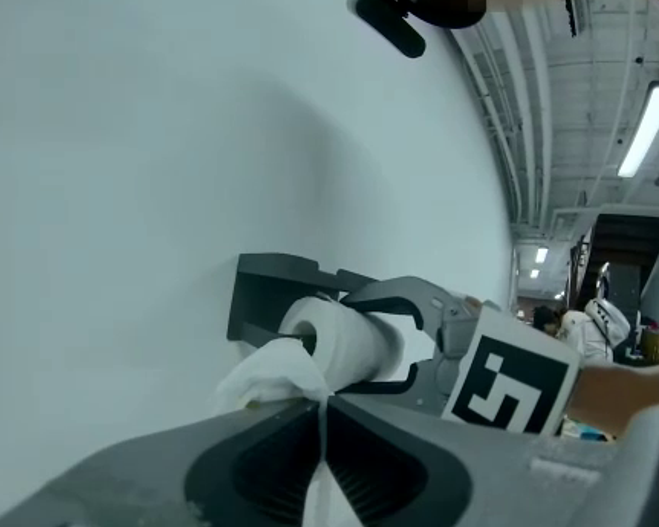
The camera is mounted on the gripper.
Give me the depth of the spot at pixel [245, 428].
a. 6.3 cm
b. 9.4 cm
a.
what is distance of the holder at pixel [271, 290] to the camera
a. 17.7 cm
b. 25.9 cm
b.
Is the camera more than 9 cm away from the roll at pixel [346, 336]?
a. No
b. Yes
b.
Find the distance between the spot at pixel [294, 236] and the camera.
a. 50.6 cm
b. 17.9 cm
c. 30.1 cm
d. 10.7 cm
c.
